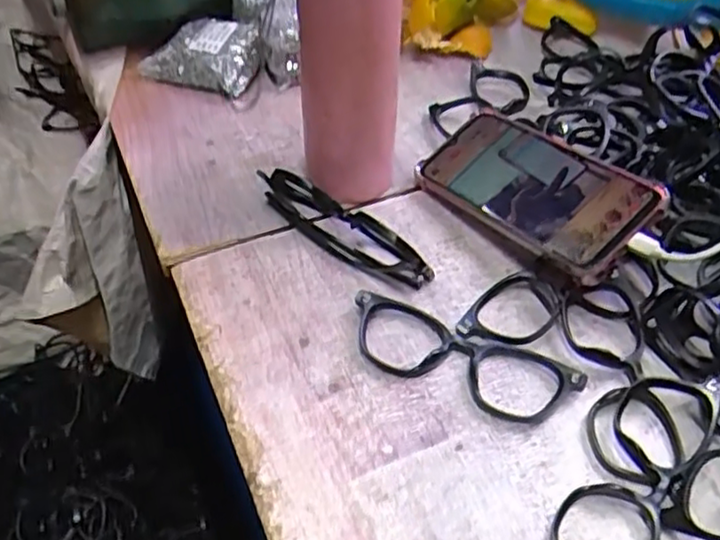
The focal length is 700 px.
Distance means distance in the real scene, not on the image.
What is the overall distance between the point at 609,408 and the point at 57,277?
1.444 feet

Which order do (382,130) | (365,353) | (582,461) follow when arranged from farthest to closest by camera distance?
1. (382,130)
2. (365,353)
3. (582,461)

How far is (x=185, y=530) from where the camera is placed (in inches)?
29.83

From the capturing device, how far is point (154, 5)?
60.2 centimetres

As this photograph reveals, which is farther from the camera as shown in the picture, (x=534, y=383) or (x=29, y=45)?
(x=29, y=45)

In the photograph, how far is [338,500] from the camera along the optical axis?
1.183 ft

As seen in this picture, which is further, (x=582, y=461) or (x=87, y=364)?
(x=87, y=364)

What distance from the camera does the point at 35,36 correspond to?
96.9 centimetres

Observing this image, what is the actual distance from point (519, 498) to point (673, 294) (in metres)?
0.151

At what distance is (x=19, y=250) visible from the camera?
2.526 feet

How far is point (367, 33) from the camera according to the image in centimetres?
42.4

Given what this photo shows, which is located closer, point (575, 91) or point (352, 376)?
point (352, 376)

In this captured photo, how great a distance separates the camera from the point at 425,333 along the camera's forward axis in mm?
434

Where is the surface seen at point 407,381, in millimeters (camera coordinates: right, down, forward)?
(28, 65, 408)

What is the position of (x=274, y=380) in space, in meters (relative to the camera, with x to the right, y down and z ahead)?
(-0.050, 0.064, 0.409)

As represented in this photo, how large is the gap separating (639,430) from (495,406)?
8.0cm

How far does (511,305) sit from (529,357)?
1.65 inches

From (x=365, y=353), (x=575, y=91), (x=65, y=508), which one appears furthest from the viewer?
(x=65, y=508)

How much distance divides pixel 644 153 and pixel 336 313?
0.248 meters

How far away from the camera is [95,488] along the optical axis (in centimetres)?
76.9

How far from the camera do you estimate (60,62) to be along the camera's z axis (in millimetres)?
903

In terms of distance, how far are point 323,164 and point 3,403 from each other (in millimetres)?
586

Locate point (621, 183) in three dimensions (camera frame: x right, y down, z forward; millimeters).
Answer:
(165, -55, 447)
